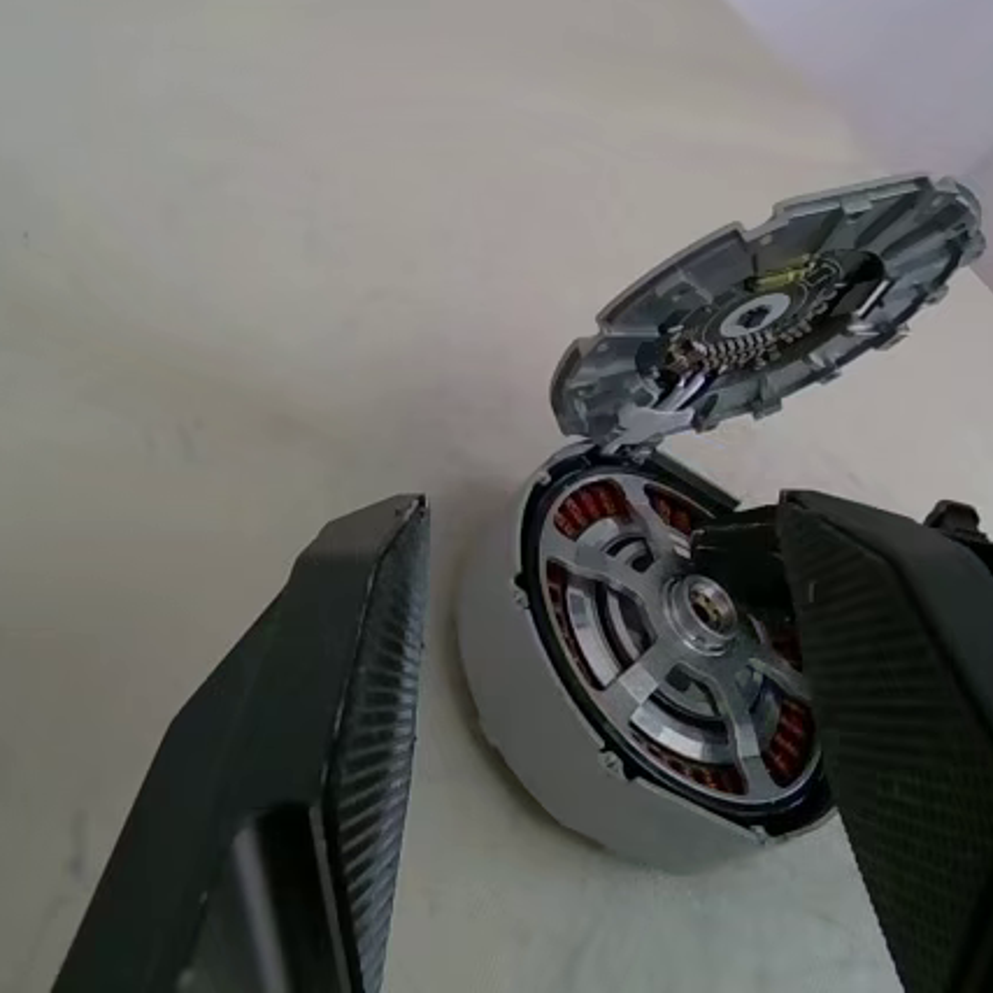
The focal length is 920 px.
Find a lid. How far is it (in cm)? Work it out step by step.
Position in the image: (754, 317)
Edges: (560, 427), (967, 193)
Span in pixels = sqrt((967 - 560)^2 + (427 - 193)^2) = 469 px
Physical span ≈ 8.9 cm
Depth = focal length * physical span / span in pixels = 920 * 8.9 / 469 = 17.5 cm
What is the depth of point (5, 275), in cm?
18.7
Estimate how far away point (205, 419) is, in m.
0.19
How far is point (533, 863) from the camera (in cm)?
17.3
